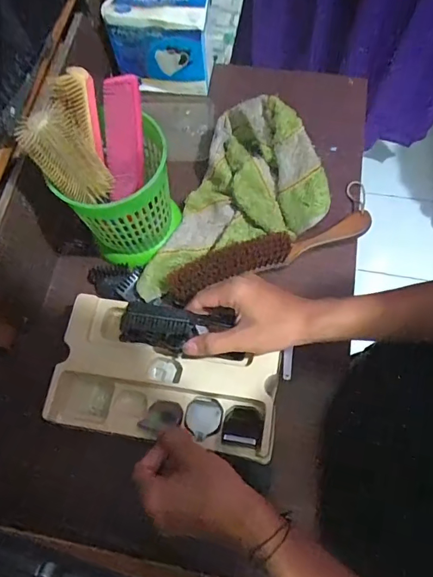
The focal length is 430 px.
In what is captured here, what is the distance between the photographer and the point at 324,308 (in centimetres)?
38.4

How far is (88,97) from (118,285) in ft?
0.688

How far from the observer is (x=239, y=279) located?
0.406 meters

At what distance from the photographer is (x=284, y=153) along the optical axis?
51.6 centimetres

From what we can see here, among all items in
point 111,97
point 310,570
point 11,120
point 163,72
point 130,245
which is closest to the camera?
point 310,570

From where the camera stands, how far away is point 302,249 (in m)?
0.525

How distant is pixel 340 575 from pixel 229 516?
8.4cm

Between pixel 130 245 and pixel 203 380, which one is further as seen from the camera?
pixel 130 245

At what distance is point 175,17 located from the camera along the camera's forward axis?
0.536 m

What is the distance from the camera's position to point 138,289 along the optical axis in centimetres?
50.7

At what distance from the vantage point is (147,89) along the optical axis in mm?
627

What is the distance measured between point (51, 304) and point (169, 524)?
303 mm

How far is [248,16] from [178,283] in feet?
2.842

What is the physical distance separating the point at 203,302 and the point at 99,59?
15.90 inches

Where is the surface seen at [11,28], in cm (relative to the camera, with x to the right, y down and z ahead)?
(-17.4, -22.1, 36.2)

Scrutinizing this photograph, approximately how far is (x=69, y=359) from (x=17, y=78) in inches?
10.59

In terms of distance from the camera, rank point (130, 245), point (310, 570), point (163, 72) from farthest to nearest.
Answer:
point (163, 72), point (130, 245), point (310, 570)

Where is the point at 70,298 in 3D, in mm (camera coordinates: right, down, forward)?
(-181, 12, 530)

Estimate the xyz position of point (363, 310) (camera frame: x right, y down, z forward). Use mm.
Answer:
(128, 19, 372)

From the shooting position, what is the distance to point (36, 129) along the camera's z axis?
0.360 m

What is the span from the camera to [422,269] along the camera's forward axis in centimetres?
160.4

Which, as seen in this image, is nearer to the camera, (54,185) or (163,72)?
(54,185)

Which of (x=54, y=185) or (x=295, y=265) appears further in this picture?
(x=295, y=265)
